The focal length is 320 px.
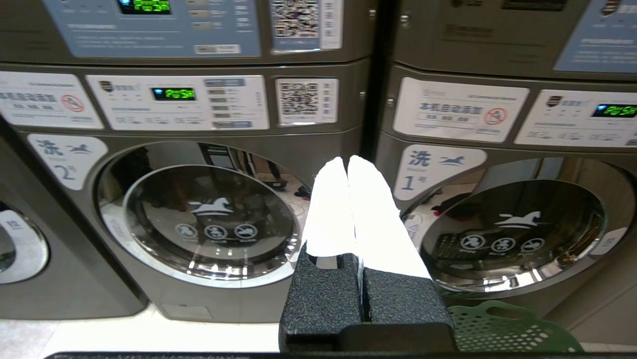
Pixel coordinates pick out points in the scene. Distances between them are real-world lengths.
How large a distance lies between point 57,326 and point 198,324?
51.5 cm

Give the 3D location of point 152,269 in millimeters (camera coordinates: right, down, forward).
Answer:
(-483, 260, 925)

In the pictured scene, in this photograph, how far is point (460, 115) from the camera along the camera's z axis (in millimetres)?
542

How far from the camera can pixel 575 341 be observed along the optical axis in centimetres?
87.2

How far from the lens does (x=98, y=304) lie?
1117mm

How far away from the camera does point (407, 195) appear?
2.251 feet

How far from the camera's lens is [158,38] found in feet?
1.533

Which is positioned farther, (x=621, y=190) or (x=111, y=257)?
(x=111, y=257)

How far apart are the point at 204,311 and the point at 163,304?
5.40 inches

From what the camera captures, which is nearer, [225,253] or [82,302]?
[225,253]

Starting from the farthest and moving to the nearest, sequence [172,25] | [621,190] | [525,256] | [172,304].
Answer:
[172,304] → [525,256] → [621,190] → [172,25]

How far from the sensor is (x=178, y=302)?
3.530 feet

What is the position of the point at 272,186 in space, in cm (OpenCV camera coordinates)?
(-10.6, 1.6, 70.9)

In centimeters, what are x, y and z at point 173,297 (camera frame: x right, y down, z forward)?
(-48.2, 38.7, 105.3)

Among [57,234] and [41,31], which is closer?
[41,31]

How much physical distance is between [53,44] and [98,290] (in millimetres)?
875

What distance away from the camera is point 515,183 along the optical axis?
656 mm

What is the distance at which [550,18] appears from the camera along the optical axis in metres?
0.426

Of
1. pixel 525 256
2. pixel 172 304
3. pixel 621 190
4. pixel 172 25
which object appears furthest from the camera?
pixel 172 304

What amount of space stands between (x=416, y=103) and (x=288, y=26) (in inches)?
9.27

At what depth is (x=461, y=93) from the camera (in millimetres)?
516

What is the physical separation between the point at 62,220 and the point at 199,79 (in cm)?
62.9

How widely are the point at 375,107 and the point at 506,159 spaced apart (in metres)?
0.259
